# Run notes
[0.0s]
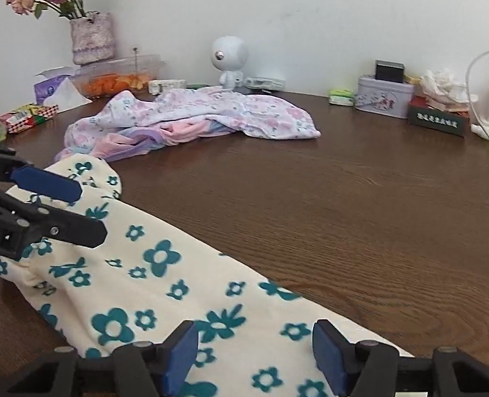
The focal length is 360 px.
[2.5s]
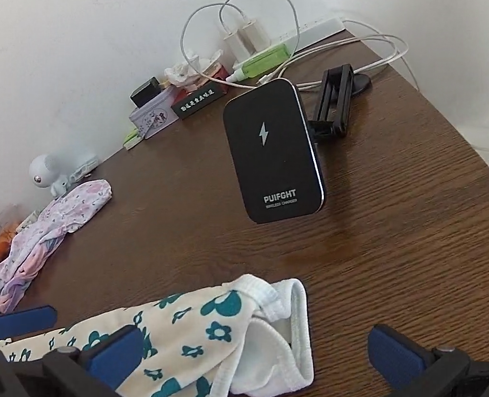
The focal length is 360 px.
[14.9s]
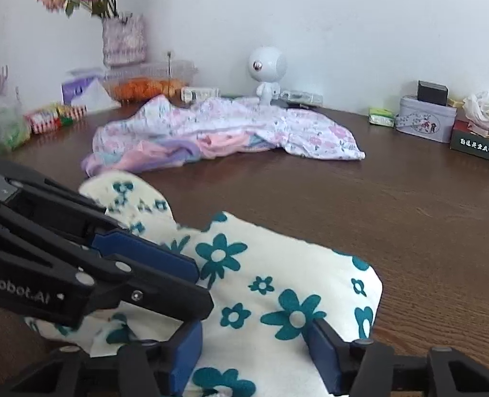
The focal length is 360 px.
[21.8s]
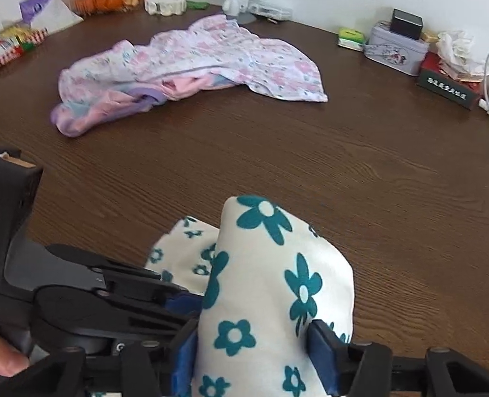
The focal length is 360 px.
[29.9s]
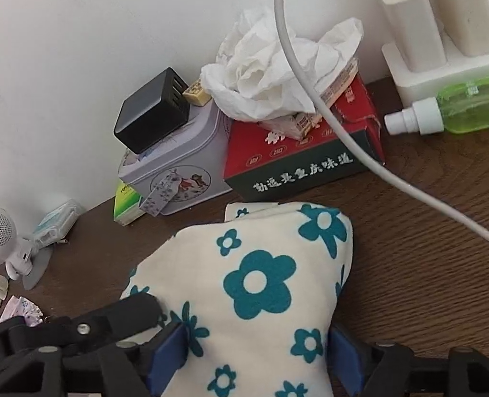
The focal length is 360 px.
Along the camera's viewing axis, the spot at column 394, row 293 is 6.7 inches out.
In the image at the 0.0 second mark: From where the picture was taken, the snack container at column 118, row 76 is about 34.2 inches away.
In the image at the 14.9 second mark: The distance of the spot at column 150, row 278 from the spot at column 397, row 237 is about 9.2 inches.
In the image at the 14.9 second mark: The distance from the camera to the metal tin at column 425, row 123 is 22.4 inches.
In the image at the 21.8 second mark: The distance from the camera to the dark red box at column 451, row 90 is 20.1 inches.
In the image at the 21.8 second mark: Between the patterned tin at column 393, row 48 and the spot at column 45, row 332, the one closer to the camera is the spot at column 45, row 332.
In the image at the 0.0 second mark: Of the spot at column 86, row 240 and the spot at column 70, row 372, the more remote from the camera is the spot at column 86, row 240.
